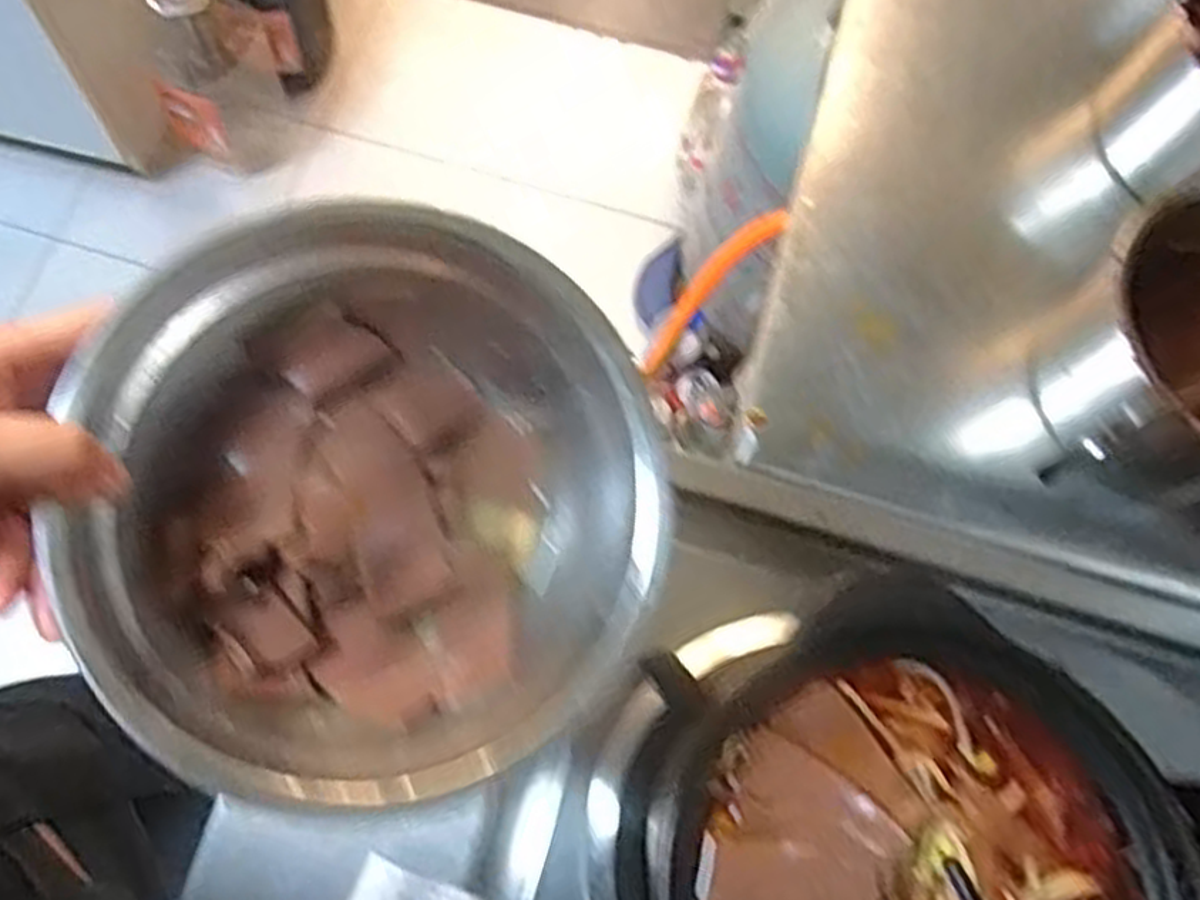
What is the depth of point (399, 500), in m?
0.302
